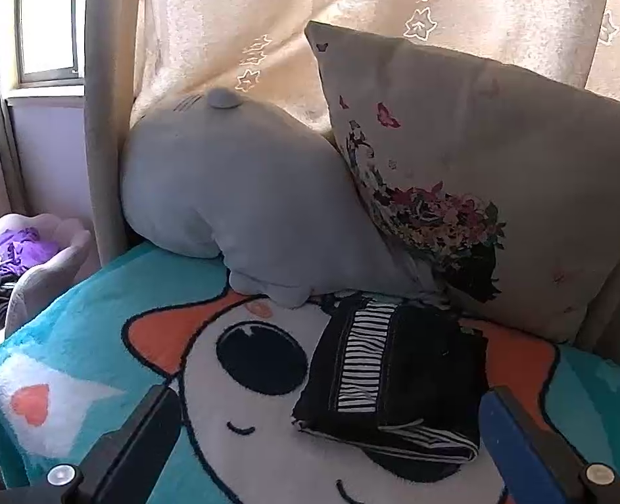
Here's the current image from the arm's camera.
(1) Which of these is closer to the viewer: the spot at pixel 440,56 or the spot at pixel 227,189?
Solution: the spot at pixel 440,56
(2) please estimate depth for the spot at pixel 245,198
Answer in inches. A rough figure will do. Write numbers in words.
Solution: eighteen inches
(3) Guess how far the spot at pixel 122,349 is from the lens. Answer in inches. A rough figure will do. Write numbers in words.
Solution: sixteen inches
(4) Work out which of the spot at pixel 127,474 and the spot at pixel 300,101 is closer to the camera.
Solution: the spot at pixel 127,474
(5) Measure the straight-line distance from the spot at pixel 122,349 to the spot at pixel 245,198. Answer in inches. A rough figure will do. Write numbers in words.
Solution: nine inches
(6) From the camera, how far is the spot at pixel 313,480? Answer in inches. A rough figure will do. Write numbers in words.
Solution: eleven inches
(7) What's the as-the-crow-flies distance from the spot at pixel 127,474 to the spot at pixel 313,480? Answer in inches. A rough figure will do. Write numbers in words.
Solution: ten inches
